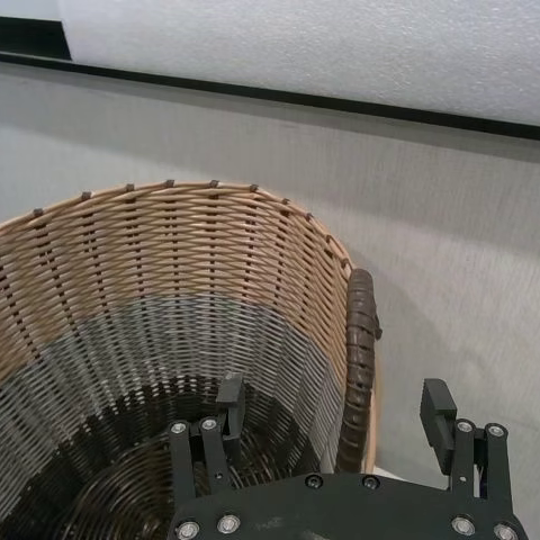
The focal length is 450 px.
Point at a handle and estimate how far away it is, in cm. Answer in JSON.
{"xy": [357, 359], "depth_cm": 18.4}
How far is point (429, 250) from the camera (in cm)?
49.0
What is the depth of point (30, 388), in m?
0.405
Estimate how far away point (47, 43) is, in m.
0.595
